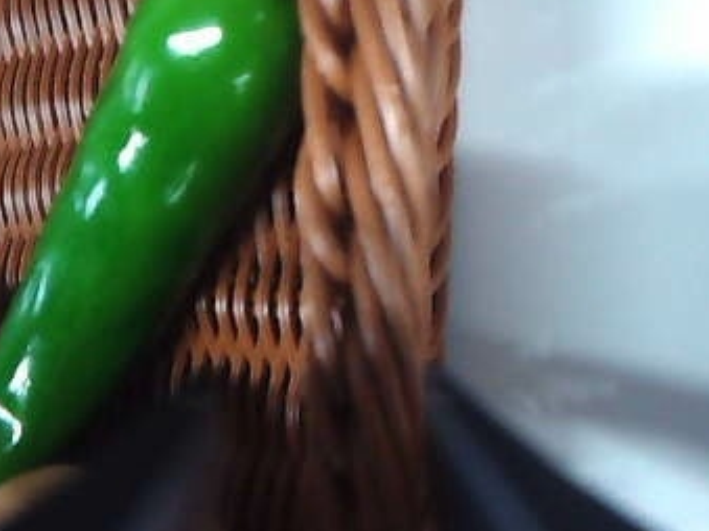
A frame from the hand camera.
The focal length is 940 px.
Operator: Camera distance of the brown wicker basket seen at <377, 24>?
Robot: approximately 11 centimetres
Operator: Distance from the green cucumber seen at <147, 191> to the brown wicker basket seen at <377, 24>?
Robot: approximately 6 centimetres
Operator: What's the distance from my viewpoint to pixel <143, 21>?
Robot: approximately 15 centimetres
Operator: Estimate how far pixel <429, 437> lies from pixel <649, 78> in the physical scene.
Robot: approximately 8 centimetres
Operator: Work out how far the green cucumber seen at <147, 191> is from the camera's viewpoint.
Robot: approximately 16 centimetres
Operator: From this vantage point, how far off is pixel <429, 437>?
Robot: approximately 10 centimetres
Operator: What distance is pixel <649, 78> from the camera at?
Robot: approximately 15 centimetres
